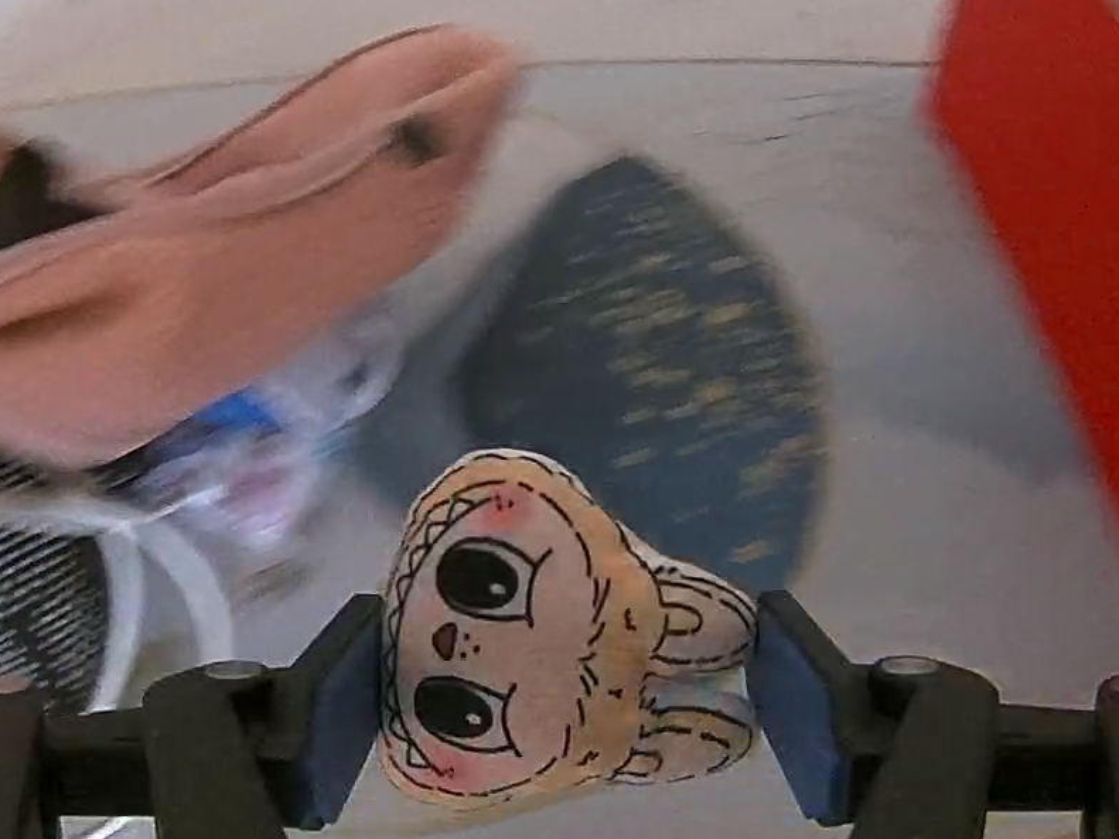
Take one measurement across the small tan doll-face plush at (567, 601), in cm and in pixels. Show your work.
Physical size ≈ 4.3 cm
Endpoints: (563, 794), (571, 473)
Size in the image = √((571 - 563)² + (794 - 473)²) = 321 px
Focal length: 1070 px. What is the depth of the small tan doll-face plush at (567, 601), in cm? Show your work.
Depth = focal length · physical size / size in the image = 1070 · 4.3 / 321 = 14.3 cm
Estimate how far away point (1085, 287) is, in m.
0.279
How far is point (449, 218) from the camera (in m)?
0.233
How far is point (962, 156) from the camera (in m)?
0.354
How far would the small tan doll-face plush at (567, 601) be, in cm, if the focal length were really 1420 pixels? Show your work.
Depth = focal length · physical size / size in the image = 1420 · 4.3 / 321 = 19.0 cm
